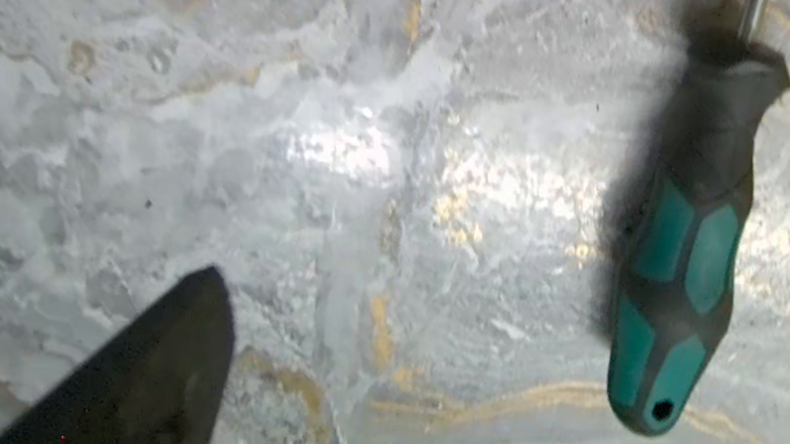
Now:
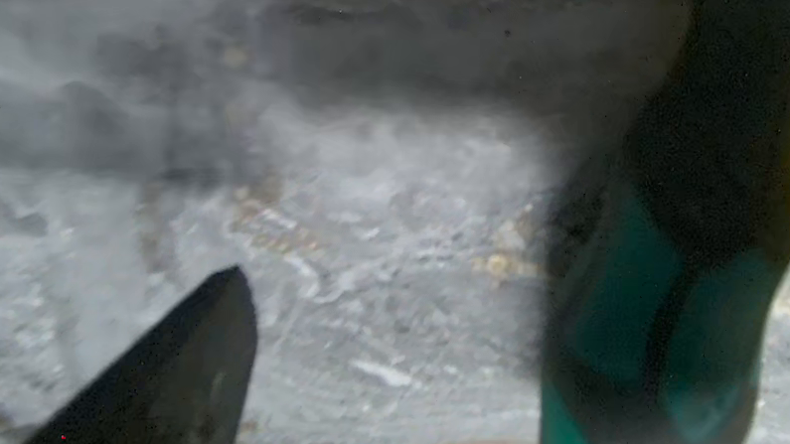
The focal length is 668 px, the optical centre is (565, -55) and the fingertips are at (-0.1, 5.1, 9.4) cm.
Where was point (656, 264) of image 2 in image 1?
[681, 216]
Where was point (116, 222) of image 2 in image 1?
[369, 221]
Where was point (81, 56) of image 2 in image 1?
[374, 117]
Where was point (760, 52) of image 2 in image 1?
[727, 109]
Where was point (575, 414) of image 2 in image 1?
[638, 305]
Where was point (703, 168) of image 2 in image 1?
[703, 167]
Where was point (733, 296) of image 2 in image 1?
[720, 232]
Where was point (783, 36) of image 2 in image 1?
[737, 101]
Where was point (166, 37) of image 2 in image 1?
[420, 107]
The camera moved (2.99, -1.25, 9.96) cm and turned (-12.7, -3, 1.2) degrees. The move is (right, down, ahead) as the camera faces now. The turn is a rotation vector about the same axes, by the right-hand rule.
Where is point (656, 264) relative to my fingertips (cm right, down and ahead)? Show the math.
Same point in image 1: (681, 216)
Lens distortion: small
Corrected for the turn = (681, 216) rotated by (12.7, 3, -1.2) degrees = (713, 55)
Parallax in y = 55 - 264 = -209 px
Pixels from centre = 55 - (-55) = 110 px
Depth = (focal length * move down - pixels from centre * move ahead) / parallax = (668 * (-1.25) - 110 * 9.96) / (-209) = (-835 - 1095.6) / (-209) = -1930.6 / (-209) = 9.2 cm
Right of the camera ≈ 1.3 cm
Down from the camera ≈ 4.2 cm
Offset = (right, down, depth) - fingertips = (1.3, 4.2, 9.2) - (-0.1, 5.1, 9.4) = (1.4, -0.9, -0.2) cm
If I closed now, would that point be between the fingertips? yes
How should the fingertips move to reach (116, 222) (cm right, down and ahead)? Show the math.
Same point in image 1: (369, 221)
Lens distortion: small
Corrected for the turn = (369, 221) rotated by (12.7, 3, -1.2) degrees = (421, 61)
Parallax in x = 421 - 116 = 305 px
Pixels from centre = 421 - 565 = -144 px
Depth = (focal length * move right - pixels from centre * move ahead) / parallax = (668 * 2.99 - (-144) * 9.96) / 305 = (1997.32 - (-1434.24)) / 305 = 3431.56 / 305 = 11.3 cm
Right of the camera ≈ -7.6 cm
Down from the camera ≈ 4.4 cm
Offset = (right, down, depth) - fingertips = (-7.6, 4.4, 11.3) - (-0.1, 5.1, 9.4) = (-7.5, -0.7, 1.9) cm
If I closed now, would that point be between the fingertips? no
